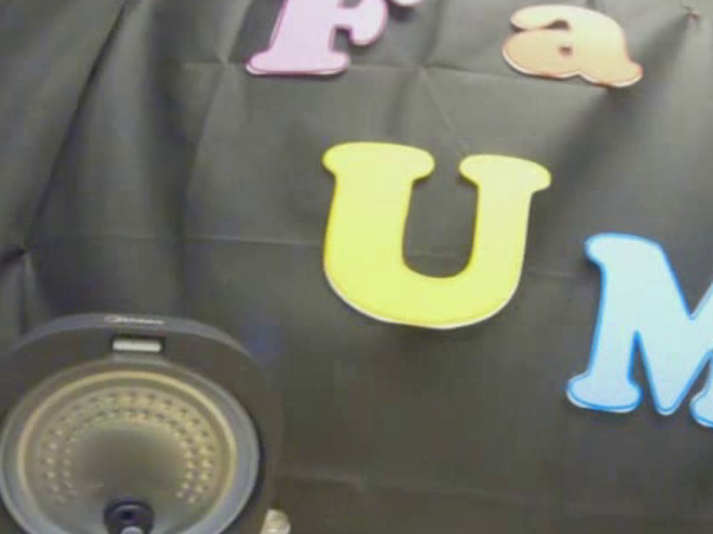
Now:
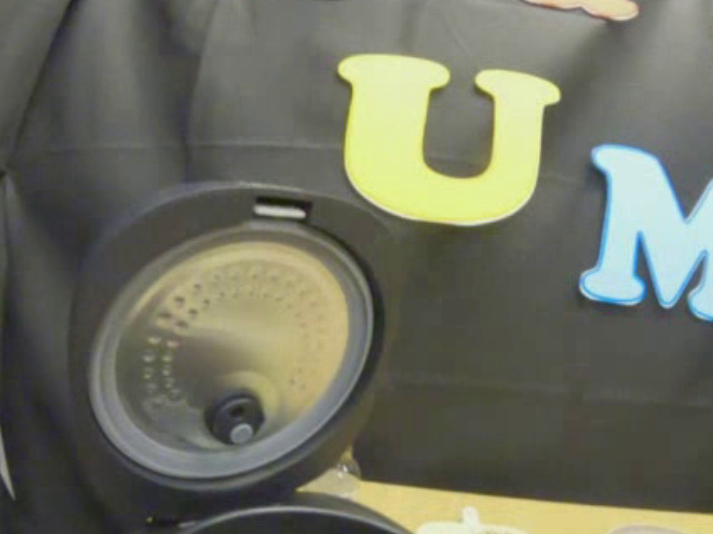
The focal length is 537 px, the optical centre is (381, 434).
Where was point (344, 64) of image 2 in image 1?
[330, 154]
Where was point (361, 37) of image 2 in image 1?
[350, 122]
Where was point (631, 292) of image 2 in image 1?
[624, 398]
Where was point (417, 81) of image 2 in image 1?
[400, 171]
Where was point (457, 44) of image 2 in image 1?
[446, 126]
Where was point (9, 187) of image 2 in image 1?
[27, 267]
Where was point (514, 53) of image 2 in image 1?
[507, 131]
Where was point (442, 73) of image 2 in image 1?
[426, 160]
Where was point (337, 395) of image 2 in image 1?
[232, 507]
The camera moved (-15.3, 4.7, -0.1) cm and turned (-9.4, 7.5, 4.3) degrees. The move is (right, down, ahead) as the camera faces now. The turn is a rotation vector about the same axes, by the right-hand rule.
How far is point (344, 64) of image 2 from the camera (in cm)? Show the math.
Match in image 1: (330, 154)
Lens distortion: too large to triangulate
Depth ≈ 65.3 cm
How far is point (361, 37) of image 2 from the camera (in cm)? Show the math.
Match in image 1: (350, 122)
Lens distortion: too large to triangulate
Depth ≈ 63.7 cm
